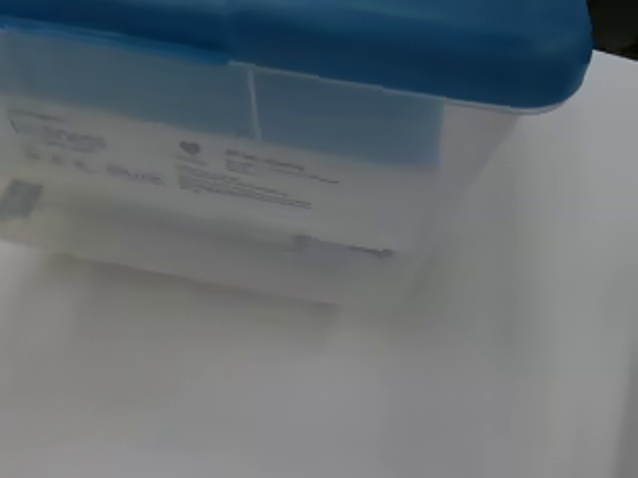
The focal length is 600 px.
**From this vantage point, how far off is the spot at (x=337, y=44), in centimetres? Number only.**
17.2

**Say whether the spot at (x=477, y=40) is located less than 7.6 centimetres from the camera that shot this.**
No

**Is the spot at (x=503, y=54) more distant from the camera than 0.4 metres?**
No

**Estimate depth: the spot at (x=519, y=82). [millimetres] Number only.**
172

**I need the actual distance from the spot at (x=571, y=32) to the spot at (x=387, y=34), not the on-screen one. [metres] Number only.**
0.050

